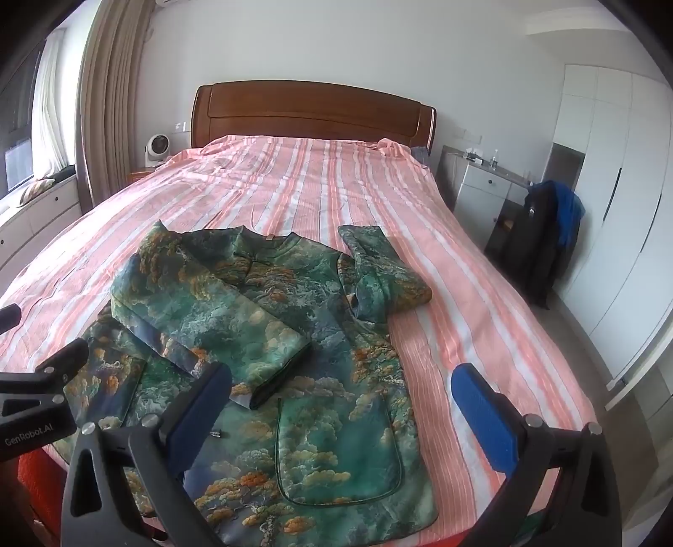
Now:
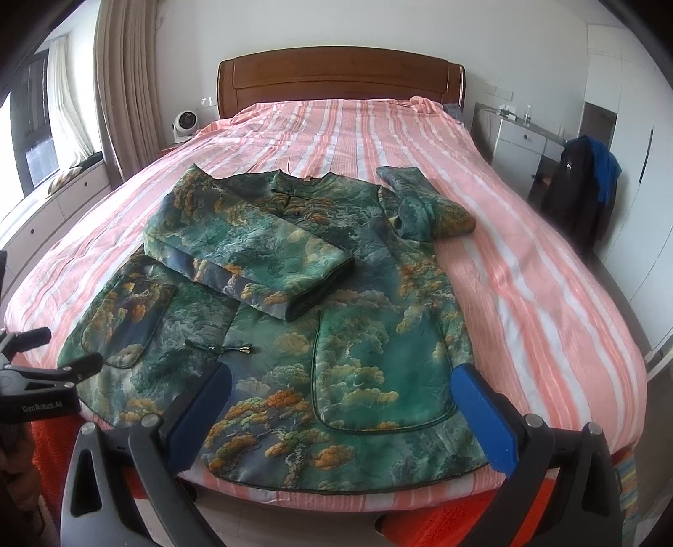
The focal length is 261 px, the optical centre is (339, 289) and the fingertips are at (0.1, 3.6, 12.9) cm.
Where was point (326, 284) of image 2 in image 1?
[285, 371]
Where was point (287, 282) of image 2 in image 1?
[249, 373]
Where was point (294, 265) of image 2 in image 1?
[255, 351]
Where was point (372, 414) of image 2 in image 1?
[328, 491]
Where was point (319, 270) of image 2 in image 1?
[279, 358]
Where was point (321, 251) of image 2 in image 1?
[280, 336]
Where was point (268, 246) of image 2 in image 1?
[231, 328]
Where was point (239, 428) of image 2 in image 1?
[219, 503]
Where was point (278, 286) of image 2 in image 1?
[242, 377]
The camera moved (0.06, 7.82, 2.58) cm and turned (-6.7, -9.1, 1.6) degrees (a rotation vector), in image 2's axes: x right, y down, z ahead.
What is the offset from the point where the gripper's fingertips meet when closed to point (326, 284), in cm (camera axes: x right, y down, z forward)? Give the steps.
Same point in image 1: (285, 371)
Lens distortion: too large to triangulate
Estimated depth ≈ 32.4 cm
Right of the camera = (x − centre x) × depth ÷ focal length = (326 − 339) × 32.4 ÷ 261 = -1.6 cm
Down from the camera = (y − centre y) × depth ÷ focal length = (284 − 289) × 32.4 ÷ 261 = -0.6 cm
From the fingertips = (right, down, depth) − fingertips = (-1.6, -0.6, 32.4) − (0.1, 3.6, 12.9) = (-1.7, -4.2, 19.5) cm
Between the fingers? no
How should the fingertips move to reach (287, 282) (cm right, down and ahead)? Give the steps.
Same point in image 1: (249, 373)
Lens distortion: too large to triangulate
Estimated depth ≈ 30.0 cm
Right of the camera = (x − centre x) × depth ÷ focal length = (287 − 339) × 30.0 ÷ 261 = -6.0 cm
Down from the camera = (y − centre y) × depth ÷ focal length = (282 − 289) × 30.0 ÷ 261 = -0.8 cm
From the fingertips = (right, down, depth) − fingertips = (-6.0, -0.8, 30.0) − (0.1, 3.6, 12.9) = (-6.1, -4.4, 17.1) cm
Between the fingers? no
